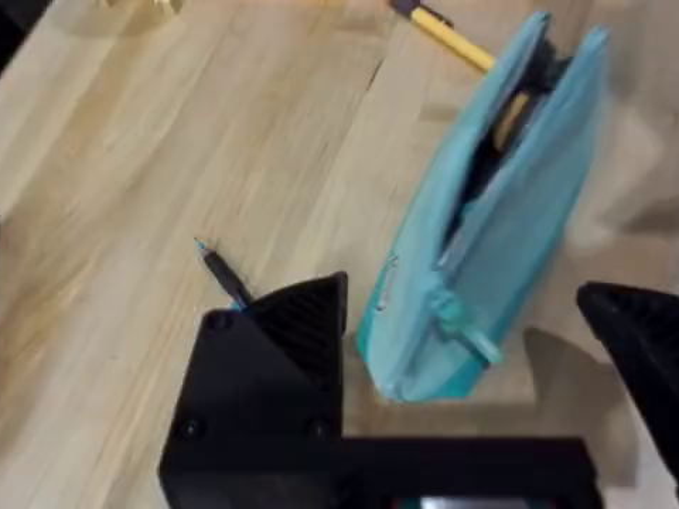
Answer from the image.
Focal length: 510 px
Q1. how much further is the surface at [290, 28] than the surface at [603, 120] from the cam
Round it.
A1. 0.07m

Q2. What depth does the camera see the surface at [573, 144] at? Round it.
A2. 0.28m

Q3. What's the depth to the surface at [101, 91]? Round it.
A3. 0.43m

